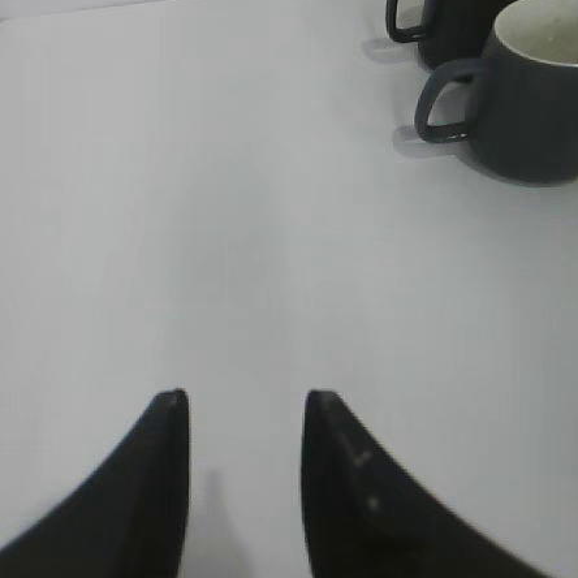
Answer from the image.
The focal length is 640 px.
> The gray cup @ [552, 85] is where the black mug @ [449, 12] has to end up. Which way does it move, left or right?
right
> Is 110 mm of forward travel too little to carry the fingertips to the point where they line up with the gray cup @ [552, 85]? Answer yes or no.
Yes.
